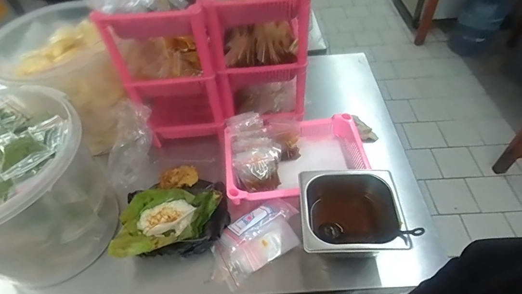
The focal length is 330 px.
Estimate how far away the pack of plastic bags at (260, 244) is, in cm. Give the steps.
Endpoints: (212, 273), (298, 212)
Real size ≈ 19.8 cm
Size in the image = √((298 - 212)² + (273 - 212)²) = 105 px
Distance from the camera = focal length · real size / size in the image = 330 · 19.8 / 105 = 62.2 cm
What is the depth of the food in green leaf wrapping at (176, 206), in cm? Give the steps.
Endpoints: (120, 214), (229, 214)
Real size ≈ 22.2 cm
Size in the image = 229 - 120 = 109 px
Distance from the camera = focal length · real size / size in the image = 330 · 22.2 / 109 = 67.2 cm
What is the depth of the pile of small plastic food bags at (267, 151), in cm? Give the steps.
Endpoints: (253, 111), (253, 192)
Real size ≈ 17.8 cm
Size in the image = 192 - 111 = 81 px
Distance from the camera = focal length · real size / size in the image = 330 · 17.8 / 81 = 72.5 cm
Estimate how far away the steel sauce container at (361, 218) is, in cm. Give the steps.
Endpoints: (301, 229), (424, 229)
Real size ≈ 23.3 cm
Size in the image = 424 - 301 = 123 px
Distance from the camera = focal length · real size / size in the image = 330 · 23.3 / 123 = 62.5 cm
